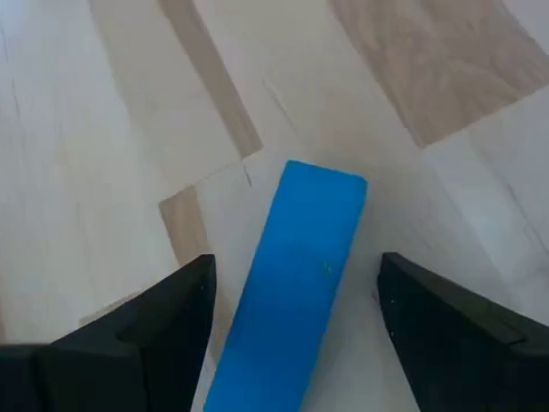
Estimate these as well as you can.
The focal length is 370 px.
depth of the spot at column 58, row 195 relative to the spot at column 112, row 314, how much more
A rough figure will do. 7 centimetres.
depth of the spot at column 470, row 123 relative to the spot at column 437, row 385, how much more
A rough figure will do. 3 centimetres.
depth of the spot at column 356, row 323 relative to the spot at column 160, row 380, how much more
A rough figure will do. 5 centimetres.
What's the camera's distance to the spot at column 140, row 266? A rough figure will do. 13 centimetres.
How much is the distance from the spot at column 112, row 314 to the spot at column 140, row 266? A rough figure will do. 6 centimetres.
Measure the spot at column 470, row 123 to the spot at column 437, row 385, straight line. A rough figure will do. 8 centimetres.
